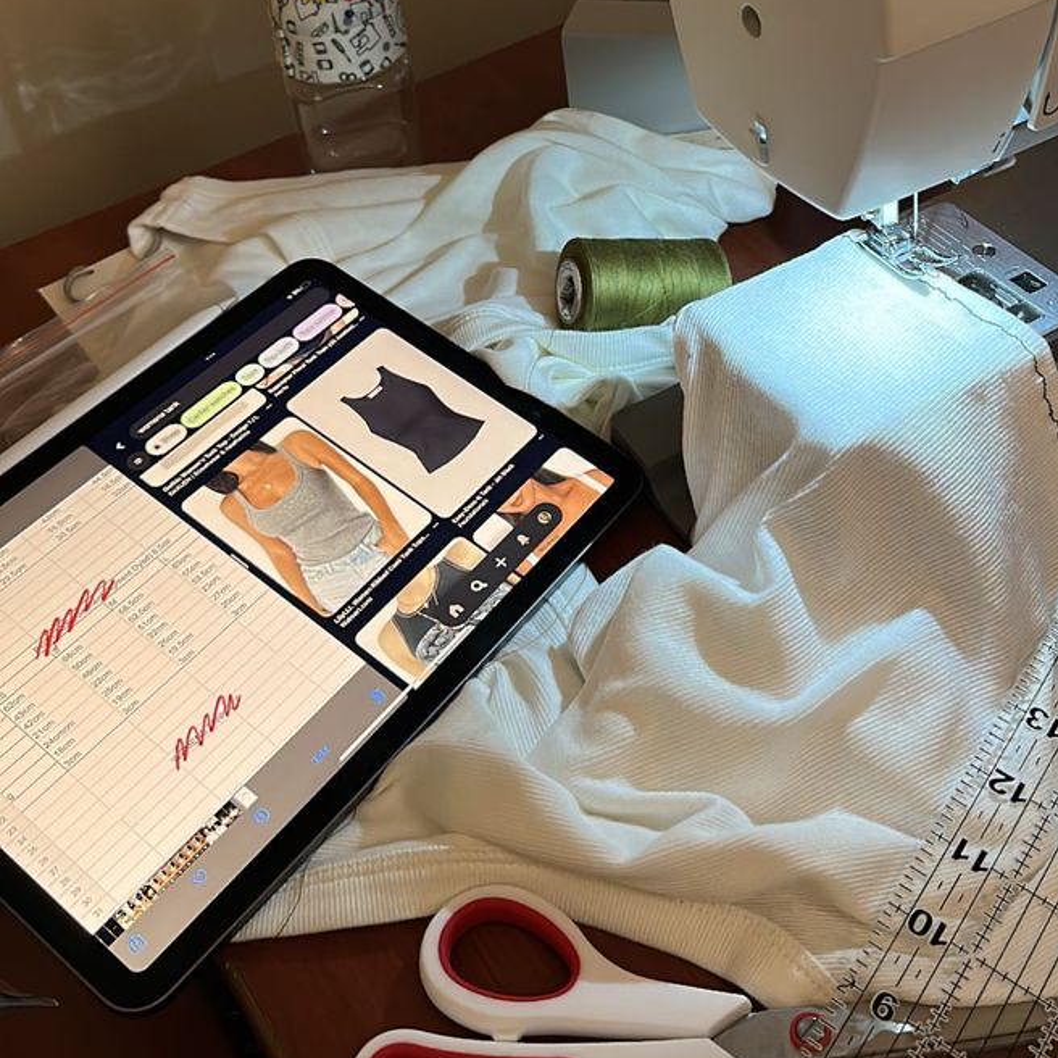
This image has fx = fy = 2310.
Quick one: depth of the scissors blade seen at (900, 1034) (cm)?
59.5

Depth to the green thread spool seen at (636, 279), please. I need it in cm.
78.2

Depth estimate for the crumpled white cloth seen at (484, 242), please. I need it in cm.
83.9

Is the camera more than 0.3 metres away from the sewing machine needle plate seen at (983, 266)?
Yes

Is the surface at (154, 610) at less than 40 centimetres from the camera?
No

